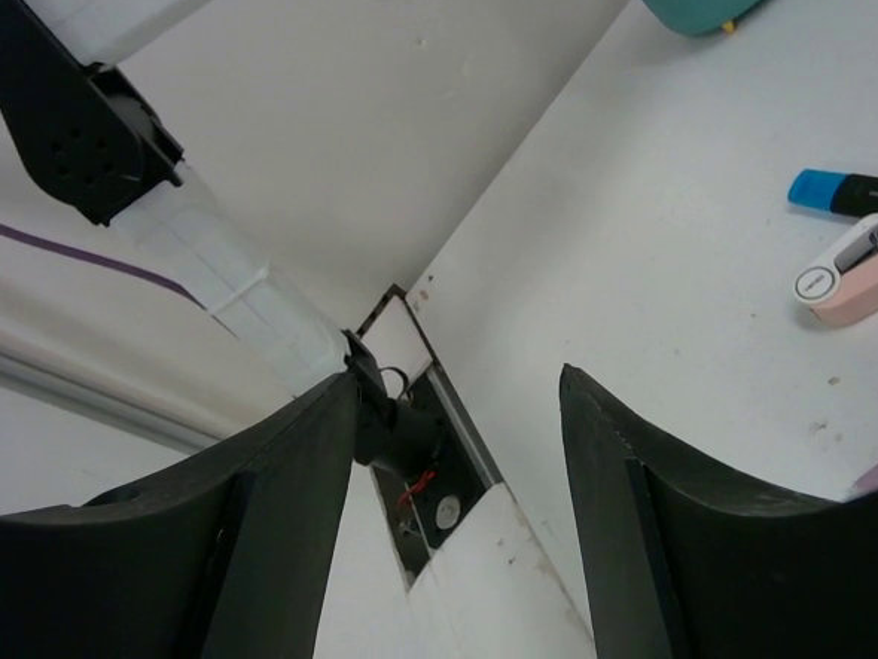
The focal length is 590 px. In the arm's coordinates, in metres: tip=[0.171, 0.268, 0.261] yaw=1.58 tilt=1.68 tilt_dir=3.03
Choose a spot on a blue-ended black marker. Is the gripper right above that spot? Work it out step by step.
Blue-ended black marker: at (844, 194)
Spot straight below the gripper: (852, 631)
Error right in the image ≈ 0.111 m
Error up in the image ≈ 0.209 m
Image right, in the arm's axes = (cos(yaw), sin(yaw)) = (cos(1.58), sin(1.58)) = (-0.009, 1.000)
Image up, in the arm's axes = (-sin(yaw), cos(yaw)) = (-1.000, -0.009)
Move = error right × image right + error up × image up = 0.111 × (-0.009, 1.000) + 0.209 × (-1.000, -0.009) = (-0.210, 0.109) m
New position = tip + move = (0.171, 0.268) + (-0.210, 0.109) = (-0.039, 0.377) m
Length of the move = √((-0.210)² + 0.109²) = 0.237 m
Lined up (within 0.02 m)? 0.237 ≥ 0.02, so no
